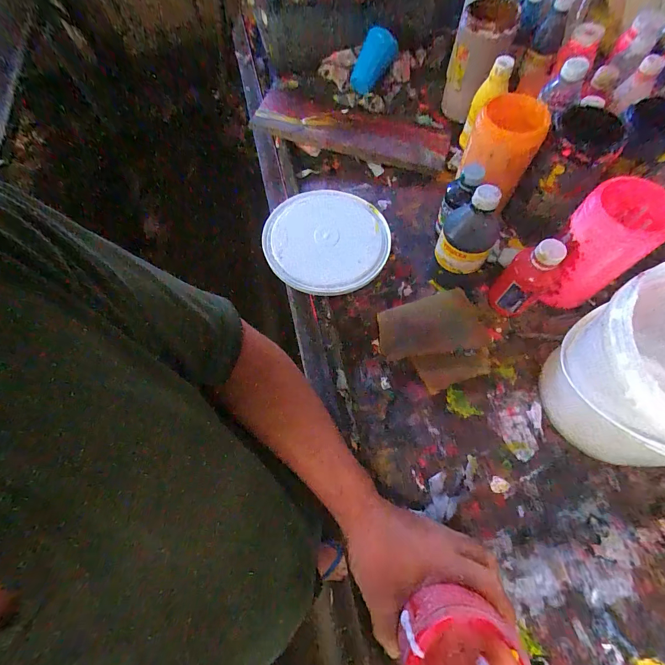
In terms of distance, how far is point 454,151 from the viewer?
66.2cm

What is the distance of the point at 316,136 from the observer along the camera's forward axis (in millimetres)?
700

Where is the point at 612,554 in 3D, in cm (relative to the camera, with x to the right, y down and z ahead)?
(32.3, 25.6, 39.3)

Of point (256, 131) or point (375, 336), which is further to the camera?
point (256, 131)

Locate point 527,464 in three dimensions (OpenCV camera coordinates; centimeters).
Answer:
(24.8, 16.9, 43.5)

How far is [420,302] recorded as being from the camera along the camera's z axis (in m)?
0.51

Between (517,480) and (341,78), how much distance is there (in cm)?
97.1

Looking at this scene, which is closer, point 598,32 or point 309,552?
point 309,552

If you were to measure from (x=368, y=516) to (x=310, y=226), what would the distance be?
16.69 inches

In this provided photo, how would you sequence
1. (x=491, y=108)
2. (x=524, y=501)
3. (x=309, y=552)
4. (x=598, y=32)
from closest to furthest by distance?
(x=309, y=552) → (x=524, y=501) → (x=491, y=108) → (x=598, y=32)

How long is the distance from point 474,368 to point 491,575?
0.812 feet

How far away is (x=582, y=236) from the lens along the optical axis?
0.41 m

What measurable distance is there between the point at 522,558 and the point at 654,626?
0.14 meters

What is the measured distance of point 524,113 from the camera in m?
0.44

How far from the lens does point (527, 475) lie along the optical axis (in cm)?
42.9

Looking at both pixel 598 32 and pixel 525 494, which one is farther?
pixel 598 32

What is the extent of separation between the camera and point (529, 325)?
0.51 metres

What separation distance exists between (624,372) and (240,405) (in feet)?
1.19

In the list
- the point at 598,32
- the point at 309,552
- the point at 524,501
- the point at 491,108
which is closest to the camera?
the point at 309,552

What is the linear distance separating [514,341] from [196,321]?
1.441ft

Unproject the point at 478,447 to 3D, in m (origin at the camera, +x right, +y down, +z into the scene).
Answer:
(0.190, 0.149, 0.444)

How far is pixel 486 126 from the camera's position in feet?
1.54

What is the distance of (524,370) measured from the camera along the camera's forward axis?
0.49 meters
